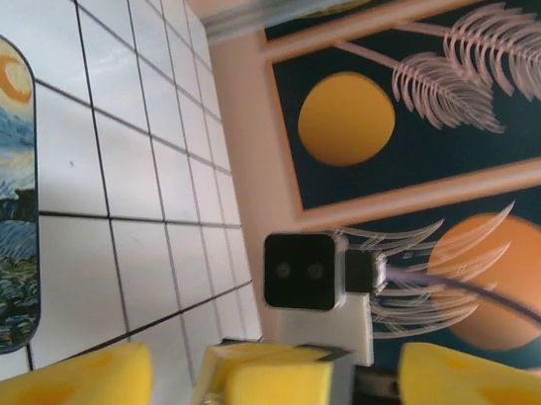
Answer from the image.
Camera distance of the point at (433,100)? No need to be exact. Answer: Estimated at 72 centimetres.
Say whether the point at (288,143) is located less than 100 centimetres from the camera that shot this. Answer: Yes
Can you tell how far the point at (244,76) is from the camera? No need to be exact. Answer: That's 80 centimetres.
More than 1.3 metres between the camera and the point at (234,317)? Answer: No
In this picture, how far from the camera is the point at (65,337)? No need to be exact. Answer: Depth: 26 centimetres.
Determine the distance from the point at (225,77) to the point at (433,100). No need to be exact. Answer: The distance is about 40 centimetres.
